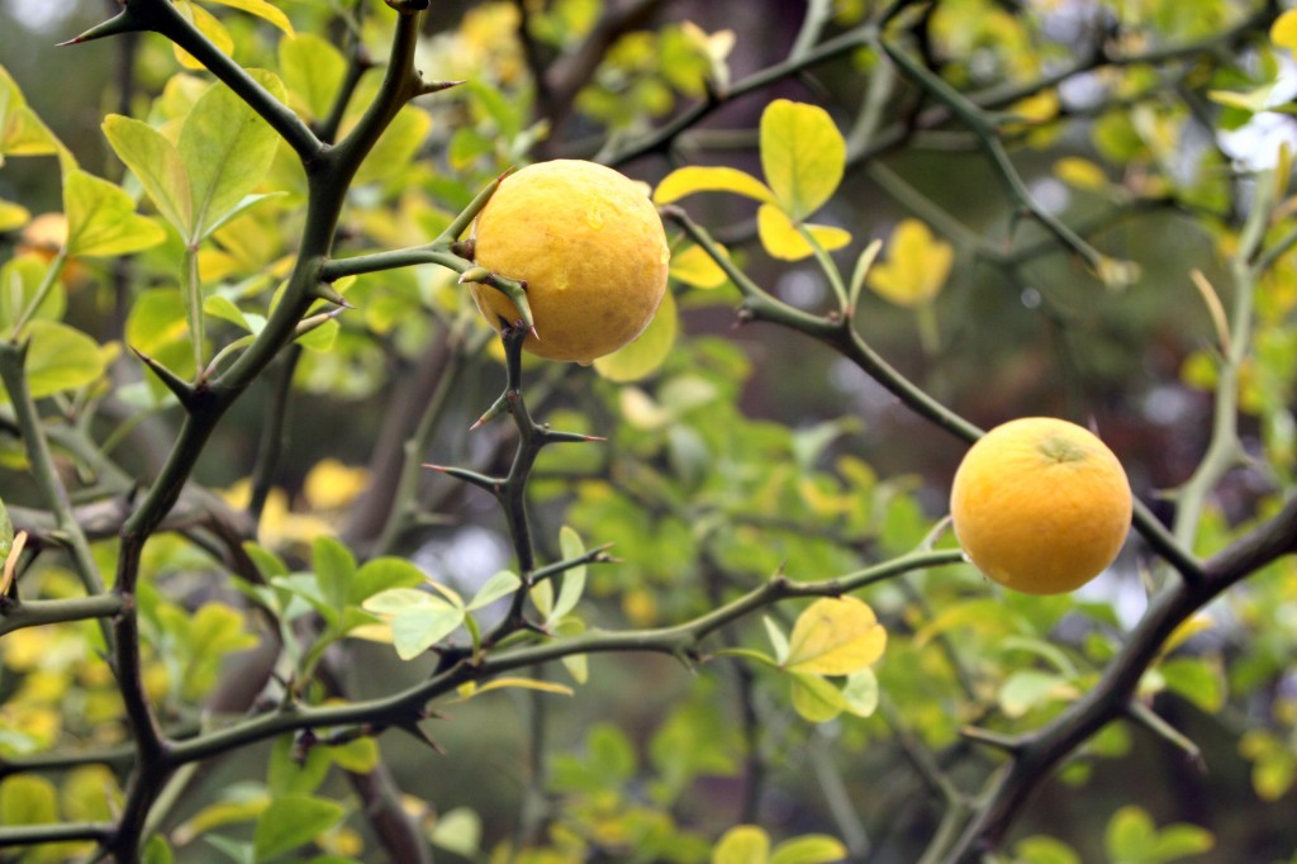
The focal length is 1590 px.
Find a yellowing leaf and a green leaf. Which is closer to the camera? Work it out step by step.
Yellowing leaf: pixel (801, 156), depth ≈ 38.7 cm
Green leaf: pixel (224, 152), depth ≈ 33.6 cm
Depths: 33.6 < 38.7
Answer: green leaf
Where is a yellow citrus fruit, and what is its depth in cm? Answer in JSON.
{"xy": [574, 256], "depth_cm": 29.7}
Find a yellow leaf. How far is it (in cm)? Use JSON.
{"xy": [512, 683], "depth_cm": 37.7}
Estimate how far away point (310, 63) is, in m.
0.451
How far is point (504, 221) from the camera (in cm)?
29.6
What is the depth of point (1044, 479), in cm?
34.1
